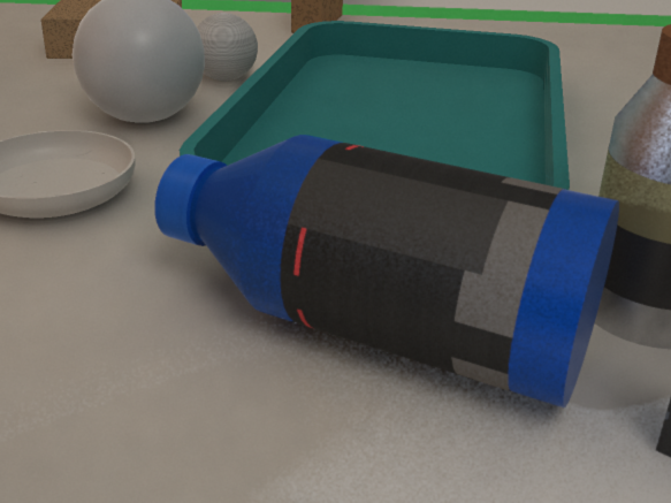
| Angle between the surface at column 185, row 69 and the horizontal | 90° |
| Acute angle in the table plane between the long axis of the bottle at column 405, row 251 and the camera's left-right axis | 26° |
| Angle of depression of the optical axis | 30° |
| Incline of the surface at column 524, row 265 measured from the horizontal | 48° |
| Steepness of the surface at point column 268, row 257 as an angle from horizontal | 79° |
